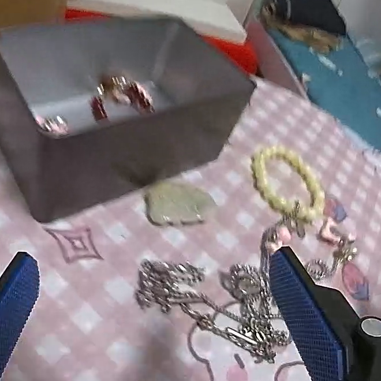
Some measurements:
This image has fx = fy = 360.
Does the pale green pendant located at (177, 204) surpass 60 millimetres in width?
No.
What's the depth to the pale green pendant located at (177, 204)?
22 centimetres.
